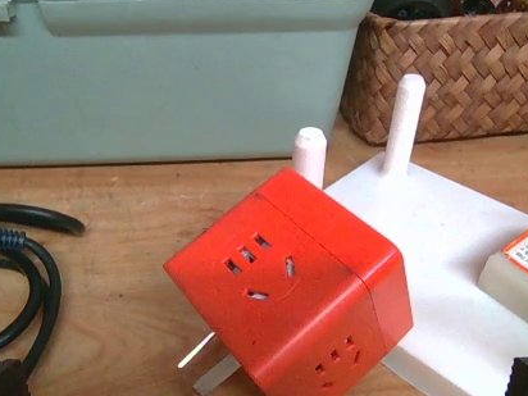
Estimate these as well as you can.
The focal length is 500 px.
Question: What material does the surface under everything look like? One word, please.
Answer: Wood

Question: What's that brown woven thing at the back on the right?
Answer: It's a woven basket with some dark items in it.

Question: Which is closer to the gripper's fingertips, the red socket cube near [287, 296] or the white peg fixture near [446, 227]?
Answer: red socket cube

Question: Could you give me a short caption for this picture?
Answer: Cube leaning on a pegged base

